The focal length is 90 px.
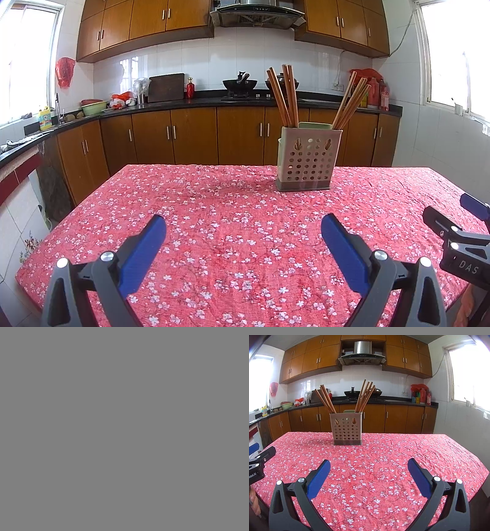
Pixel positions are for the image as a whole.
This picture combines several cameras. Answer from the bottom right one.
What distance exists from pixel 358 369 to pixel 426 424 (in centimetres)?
185.9

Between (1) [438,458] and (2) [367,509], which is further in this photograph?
(1) [438,458]

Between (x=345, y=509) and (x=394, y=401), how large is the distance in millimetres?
1595

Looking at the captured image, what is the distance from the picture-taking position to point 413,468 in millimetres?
91

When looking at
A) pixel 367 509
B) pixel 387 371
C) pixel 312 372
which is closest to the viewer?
pixel 367 509

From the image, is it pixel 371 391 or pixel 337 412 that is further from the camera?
pixel 337 412

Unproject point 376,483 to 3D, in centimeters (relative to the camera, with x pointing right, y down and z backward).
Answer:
(1.9, 13.2, -21.7)

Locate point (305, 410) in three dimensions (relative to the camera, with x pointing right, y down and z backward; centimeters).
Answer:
(-114.2, -40.6, -135.0)

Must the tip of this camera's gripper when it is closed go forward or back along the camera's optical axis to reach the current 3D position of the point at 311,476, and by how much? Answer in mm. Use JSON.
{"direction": "back", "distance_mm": 61}

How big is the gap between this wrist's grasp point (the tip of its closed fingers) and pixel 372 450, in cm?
24.4

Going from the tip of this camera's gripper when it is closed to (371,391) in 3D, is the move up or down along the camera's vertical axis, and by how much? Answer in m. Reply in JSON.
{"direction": "up", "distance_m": 0.183}

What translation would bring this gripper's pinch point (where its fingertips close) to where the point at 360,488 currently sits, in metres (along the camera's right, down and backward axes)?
(-0.022, 0.101, -0.069)

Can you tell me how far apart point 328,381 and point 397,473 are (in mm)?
2187

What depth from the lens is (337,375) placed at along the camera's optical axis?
1.683 metres

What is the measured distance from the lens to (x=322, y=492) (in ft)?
0.569

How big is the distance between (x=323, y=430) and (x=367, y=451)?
55.86 inches

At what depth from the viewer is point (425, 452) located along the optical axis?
1.138ft

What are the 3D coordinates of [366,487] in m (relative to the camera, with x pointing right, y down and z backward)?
(-0.007, 0.135, -0.205)

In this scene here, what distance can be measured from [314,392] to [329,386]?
0.380 m

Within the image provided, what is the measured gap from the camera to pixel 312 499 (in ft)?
0.475

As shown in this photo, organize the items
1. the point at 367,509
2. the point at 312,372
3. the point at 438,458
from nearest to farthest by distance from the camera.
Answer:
the point at 367,509 < the point at 438,458 < the point at 312,372

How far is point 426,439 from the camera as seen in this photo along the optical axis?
483mm

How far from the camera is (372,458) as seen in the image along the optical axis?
1.047 feet

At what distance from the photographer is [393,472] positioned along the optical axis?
25.3 centimetres

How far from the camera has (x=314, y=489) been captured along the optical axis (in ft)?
0.208

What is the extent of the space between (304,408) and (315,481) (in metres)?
1.759

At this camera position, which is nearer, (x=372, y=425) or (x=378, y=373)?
(x=372, y=425)
